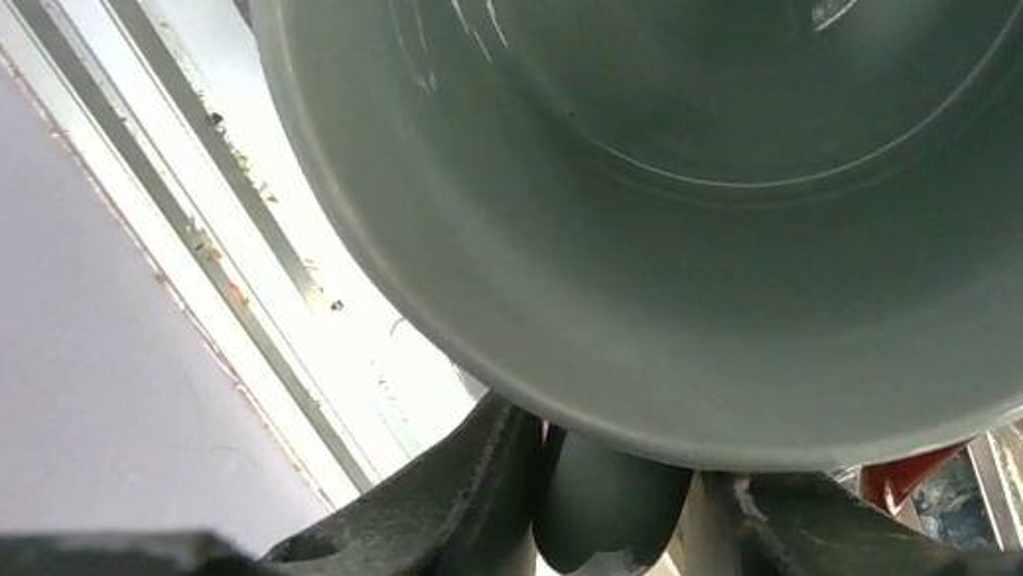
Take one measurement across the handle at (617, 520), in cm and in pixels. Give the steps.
True size ≈ 1.7 cm
Edges: (543, 496), (668, 537)
Apparent size = √((668 - 543)² + (537 - 496)²) = 132 px
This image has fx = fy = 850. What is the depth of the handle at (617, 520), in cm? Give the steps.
Depth = focal length · true size / apparent size = 850 · 1.7 / 132 = 10.9 cm
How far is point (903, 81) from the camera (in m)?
0.113
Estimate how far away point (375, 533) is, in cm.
7.7
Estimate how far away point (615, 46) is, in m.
0.127
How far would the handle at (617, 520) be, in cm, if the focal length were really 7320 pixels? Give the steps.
Depth = focal length · true size / apparent size = 7320 · 1.7 / 132 = 94.3 cm
